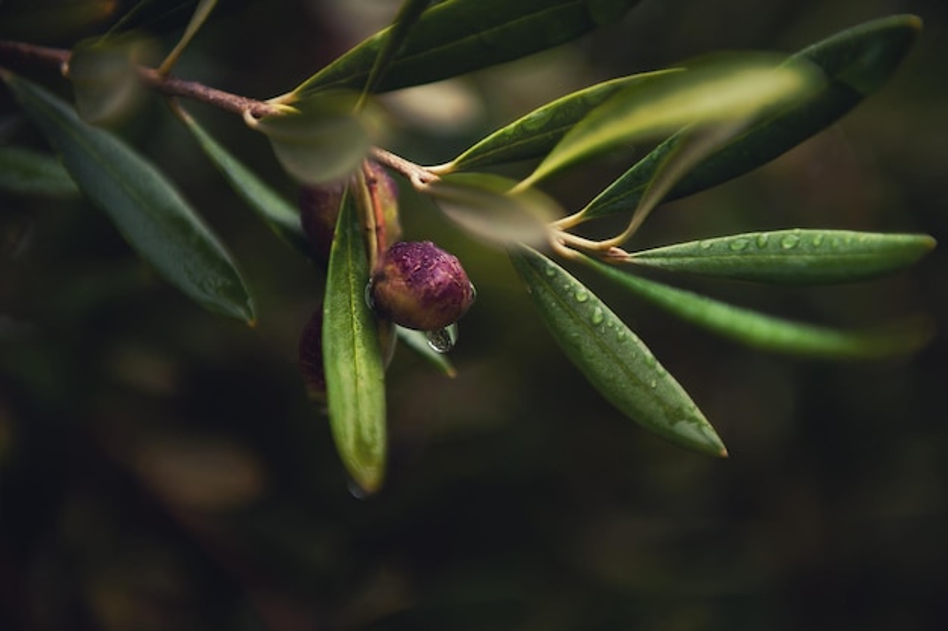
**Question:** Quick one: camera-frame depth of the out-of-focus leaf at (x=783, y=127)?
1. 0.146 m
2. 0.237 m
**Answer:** 2

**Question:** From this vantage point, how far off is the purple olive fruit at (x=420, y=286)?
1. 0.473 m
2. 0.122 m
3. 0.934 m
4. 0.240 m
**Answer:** 4

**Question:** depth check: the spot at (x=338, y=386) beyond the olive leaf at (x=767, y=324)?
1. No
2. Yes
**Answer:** 1

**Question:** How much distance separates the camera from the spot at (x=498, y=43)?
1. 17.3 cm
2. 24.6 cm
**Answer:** 2

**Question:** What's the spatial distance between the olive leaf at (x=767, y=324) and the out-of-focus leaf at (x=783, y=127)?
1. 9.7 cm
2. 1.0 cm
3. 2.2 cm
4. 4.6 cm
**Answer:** 4

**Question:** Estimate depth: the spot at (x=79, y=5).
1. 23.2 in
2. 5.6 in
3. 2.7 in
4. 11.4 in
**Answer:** 4

